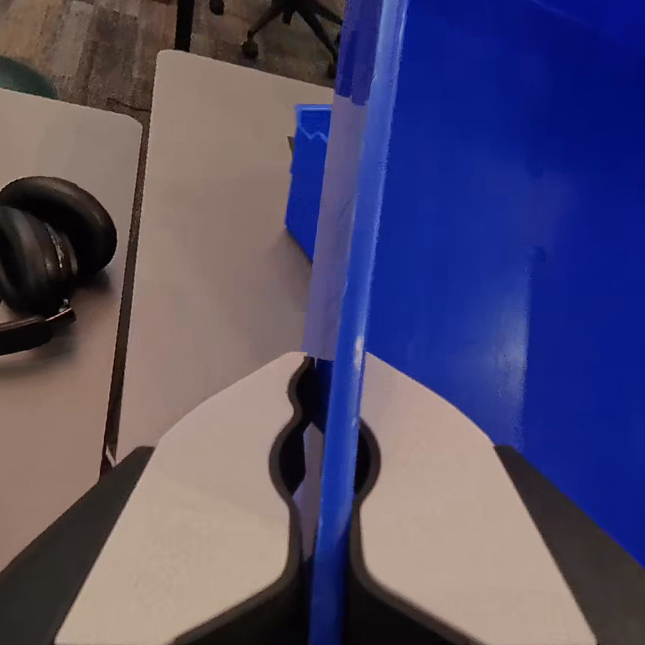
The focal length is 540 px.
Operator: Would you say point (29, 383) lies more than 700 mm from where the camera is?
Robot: No
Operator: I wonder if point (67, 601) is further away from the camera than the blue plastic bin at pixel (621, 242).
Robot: No
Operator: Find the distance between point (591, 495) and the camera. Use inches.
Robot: 7.8 in
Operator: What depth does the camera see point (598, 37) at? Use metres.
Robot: 0.276 m
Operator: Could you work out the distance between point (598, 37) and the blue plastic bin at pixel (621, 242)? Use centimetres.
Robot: 10.3 cm
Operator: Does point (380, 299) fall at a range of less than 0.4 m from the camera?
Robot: Yes
